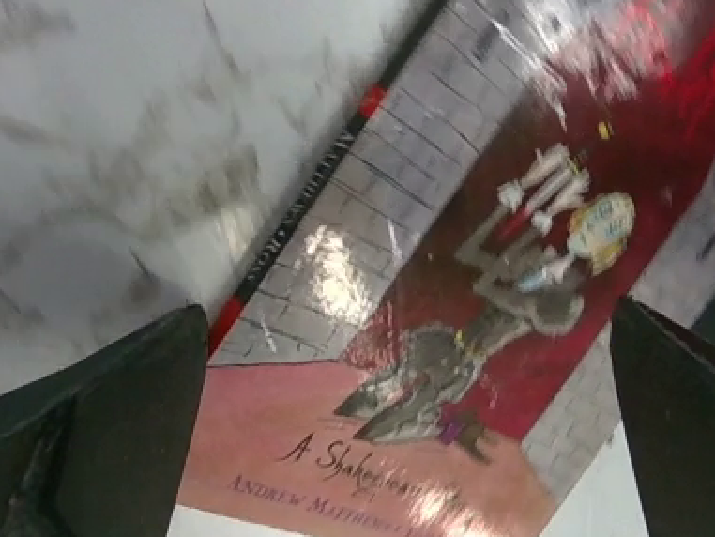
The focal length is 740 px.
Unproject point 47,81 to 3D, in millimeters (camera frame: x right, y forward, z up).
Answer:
(-50, 120, 30)

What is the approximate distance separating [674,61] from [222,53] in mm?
115

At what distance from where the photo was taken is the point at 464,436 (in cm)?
20.0

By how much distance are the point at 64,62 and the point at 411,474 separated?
0.434 ft

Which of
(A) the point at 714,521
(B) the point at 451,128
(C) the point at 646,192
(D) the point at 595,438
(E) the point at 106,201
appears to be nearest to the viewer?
(A) the point at 714,521

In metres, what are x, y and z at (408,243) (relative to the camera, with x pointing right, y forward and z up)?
(0.012, 0.167, 0.006)

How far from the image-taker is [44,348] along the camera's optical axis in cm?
14.2

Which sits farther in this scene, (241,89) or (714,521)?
(241,89)

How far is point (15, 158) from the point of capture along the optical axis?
0.124 metres

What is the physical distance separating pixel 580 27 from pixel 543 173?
0.115ft

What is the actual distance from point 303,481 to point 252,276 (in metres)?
0.057

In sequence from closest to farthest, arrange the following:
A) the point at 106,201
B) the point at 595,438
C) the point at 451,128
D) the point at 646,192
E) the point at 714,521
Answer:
the point at 714,521
the point at 106,201
the point at 451,128
the point at 646,192
the point at 595,438

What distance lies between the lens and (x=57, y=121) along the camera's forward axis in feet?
0.406

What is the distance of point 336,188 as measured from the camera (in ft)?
0.512

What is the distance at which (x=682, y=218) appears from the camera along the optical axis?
20.1 cm

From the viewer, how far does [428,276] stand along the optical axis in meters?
0.173

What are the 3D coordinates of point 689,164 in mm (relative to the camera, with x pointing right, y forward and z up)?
(91, 194, 29)

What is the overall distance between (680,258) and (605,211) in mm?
38

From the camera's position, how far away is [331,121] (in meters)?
0.150

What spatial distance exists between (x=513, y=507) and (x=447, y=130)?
12.6cm

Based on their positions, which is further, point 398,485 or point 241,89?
point 398,485

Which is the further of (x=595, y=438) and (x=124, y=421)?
(x=595, y=438)

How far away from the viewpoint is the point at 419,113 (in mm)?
156
